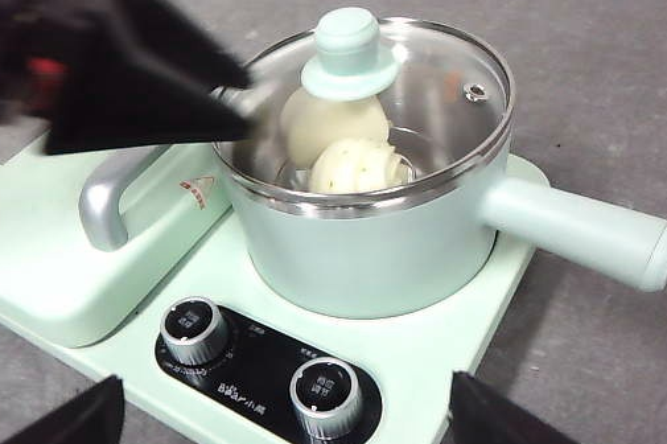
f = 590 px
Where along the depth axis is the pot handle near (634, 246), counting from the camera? about 24.9 cm
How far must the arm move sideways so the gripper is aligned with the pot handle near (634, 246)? 14.4 cm to the right
